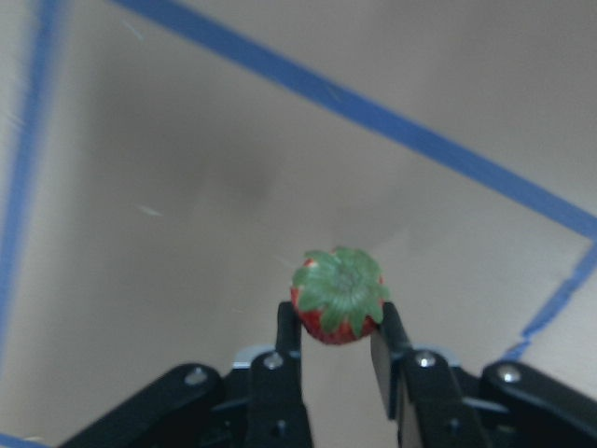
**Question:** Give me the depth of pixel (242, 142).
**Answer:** 17.3 cm

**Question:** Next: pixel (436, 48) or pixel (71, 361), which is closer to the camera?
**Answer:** pixel (436, 48)

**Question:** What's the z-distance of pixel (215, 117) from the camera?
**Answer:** 16.8 cm

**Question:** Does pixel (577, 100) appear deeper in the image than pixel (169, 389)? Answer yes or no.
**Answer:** yes

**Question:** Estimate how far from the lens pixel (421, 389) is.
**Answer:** 9.9 cm

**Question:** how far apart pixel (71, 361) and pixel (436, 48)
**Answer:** 21.9 cm

